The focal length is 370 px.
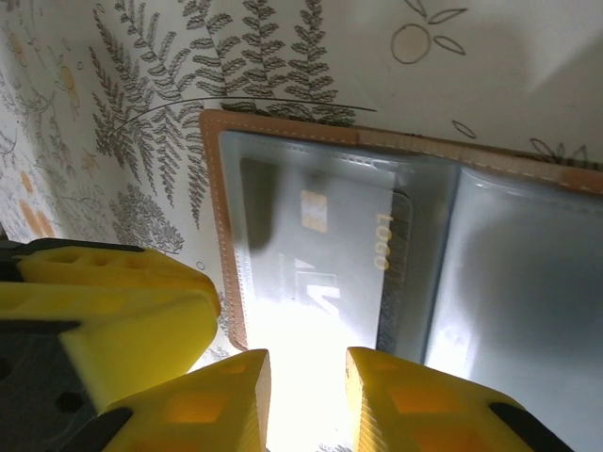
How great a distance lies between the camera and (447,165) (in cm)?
8.0

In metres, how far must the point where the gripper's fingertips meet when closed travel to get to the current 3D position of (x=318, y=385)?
0.06

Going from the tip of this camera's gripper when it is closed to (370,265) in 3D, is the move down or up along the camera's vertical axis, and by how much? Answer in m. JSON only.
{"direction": "up", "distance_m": 0.025}

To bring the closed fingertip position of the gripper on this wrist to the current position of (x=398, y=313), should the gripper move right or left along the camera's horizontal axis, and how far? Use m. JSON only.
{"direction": "right", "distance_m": 0.024}

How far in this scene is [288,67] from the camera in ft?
0.33

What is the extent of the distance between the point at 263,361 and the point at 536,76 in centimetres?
7.9

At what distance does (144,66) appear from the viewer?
0.14 m

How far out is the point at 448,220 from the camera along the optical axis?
0.08m

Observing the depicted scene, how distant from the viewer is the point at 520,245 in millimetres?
75

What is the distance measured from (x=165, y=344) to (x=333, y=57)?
8.7 centimetres

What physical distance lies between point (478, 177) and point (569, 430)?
2.40 inches

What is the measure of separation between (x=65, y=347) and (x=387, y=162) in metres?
0.09

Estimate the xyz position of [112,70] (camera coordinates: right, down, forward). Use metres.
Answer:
(-0.081, -0.066, 0.155)

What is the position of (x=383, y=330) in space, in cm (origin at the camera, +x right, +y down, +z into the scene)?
(2.3, 3.0, 10.6)

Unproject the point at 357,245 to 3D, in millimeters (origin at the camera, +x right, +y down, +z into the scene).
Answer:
(14, 5, 100)

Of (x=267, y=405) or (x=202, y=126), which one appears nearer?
(x=267, y=405)

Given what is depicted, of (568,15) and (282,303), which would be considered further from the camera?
(282,303)

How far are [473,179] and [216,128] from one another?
0.09m

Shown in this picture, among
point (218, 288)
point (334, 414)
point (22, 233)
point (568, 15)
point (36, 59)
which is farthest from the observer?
point (22, 233)

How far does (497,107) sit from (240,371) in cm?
7.5

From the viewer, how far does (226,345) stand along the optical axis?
187mm

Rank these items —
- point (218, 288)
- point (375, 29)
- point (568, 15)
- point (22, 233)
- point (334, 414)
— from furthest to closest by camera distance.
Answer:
point (22, 233) > point (218, 288) > point (334, 414) > point (375, 29) > point (568, 15)

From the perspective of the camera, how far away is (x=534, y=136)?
2.76 inches

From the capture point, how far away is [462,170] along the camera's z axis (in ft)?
0.26

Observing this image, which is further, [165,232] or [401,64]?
[165,232]

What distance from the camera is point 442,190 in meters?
0.08

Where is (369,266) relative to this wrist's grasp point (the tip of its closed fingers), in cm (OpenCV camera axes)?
(1.7, -2.5, 0.7)
